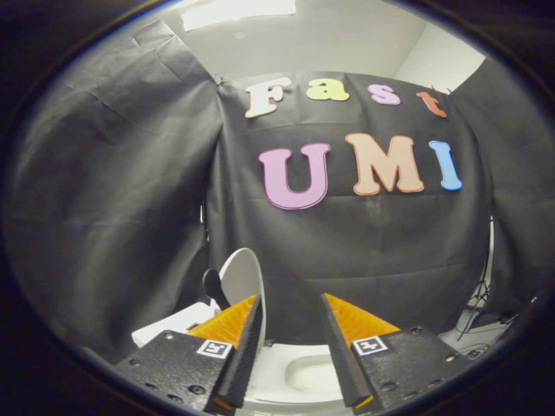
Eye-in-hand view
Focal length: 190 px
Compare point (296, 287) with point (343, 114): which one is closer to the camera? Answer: point (296, 287)
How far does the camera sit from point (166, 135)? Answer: 583mm
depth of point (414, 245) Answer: 567mm
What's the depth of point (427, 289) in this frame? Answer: 493mm
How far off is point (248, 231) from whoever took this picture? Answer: 707mm
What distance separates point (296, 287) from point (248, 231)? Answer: 303mm
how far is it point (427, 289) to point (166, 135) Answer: 1266mm
